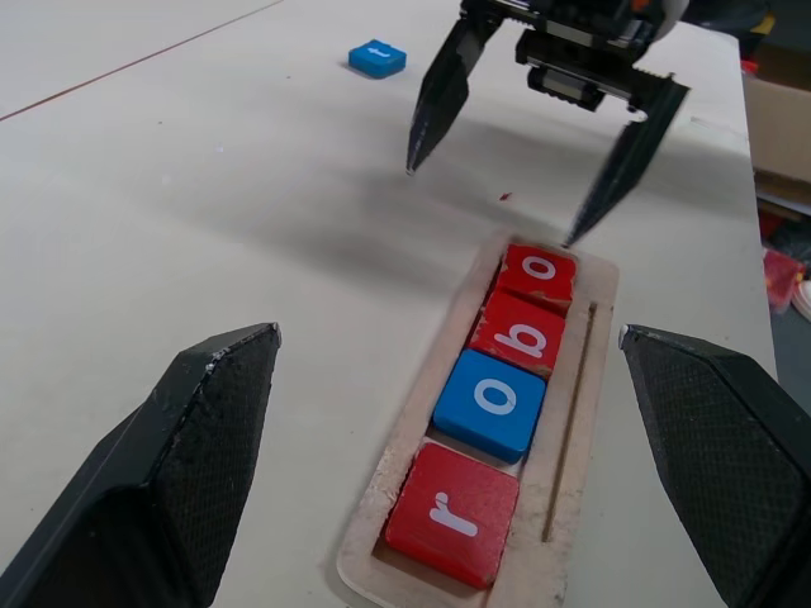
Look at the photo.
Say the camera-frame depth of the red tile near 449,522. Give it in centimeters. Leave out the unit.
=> 13.7
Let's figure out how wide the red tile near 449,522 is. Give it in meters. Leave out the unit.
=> 0.031
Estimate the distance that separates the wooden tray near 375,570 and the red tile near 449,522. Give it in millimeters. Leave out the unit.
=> 23
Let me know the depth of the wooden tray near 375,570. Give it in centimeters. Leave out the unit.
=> 13.2
